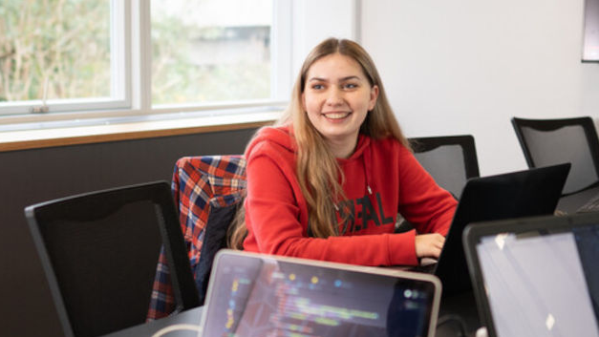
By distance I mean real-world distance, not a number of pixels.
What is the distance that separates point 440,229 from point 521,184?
0.74 m

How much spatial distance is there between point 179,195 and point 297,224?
1.53ft

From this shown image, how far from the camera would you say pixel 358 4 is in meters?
4.51

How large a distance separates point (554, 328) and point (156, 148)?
8.56ft

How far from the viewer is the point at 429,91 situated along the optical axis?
4313mm

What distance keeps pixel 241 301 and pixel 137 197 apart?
2.69 feet

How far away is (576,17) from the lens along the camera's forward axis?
12.6ft

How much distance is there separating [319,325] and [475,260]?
0.68 feet

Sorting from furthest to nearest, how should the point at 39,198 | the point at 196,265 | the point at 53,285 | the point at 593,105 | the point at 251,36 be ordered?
the point at 251,36 > the point at 593,105 > the point at 39,198 > the point at 196,265 > the point at 53,285

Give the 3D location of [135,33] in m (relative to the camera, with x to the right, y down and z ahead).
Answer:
(-0.74, -0.61, 3.85)

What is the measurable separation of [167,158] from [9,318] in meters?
0.94

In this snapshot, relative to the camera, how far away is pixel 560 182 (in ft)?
6.18

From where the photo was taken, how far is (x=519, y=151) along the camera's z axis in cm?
407

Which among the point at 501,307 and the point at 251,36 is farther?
the point at 251,36

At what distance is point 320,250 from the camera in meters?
2.03

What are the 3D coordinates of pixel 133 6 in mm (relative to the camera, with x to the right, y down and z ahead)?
(-747, -730, 3831)

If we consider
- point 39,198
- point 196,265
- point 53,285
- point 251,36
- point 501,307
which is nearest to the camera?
point 501,307

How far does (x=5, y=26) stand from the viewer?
336cm

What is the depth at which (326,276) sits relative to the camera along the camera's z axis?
1104 mm

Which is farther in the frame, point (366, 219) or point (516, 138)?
point (516, 138)

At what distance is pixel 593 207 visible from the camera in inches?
108

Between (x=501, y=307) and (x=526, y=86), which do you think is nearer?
(x=501, y=307)

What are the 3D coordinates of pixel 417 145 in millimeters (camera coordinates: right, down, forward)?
(388, -76, 2866)
